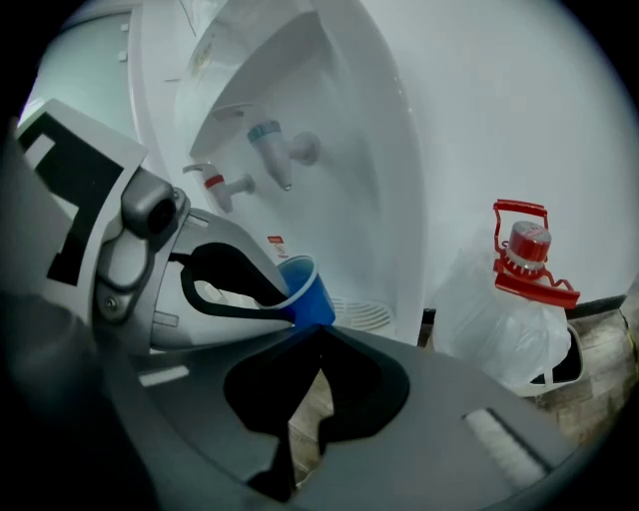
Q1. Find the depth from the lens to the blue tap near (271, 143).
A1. 8.6 centimeters

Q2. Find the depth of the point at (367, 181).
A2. 11.3 centimeters

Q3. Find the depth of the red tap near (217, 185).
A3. 14.8 centimeters

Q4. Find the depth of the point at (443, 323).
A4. 24.0 centimeters

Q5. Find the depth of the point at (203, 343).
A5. 6.7 centimeters

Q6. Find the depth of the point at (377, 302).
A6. 19.3 centimeters

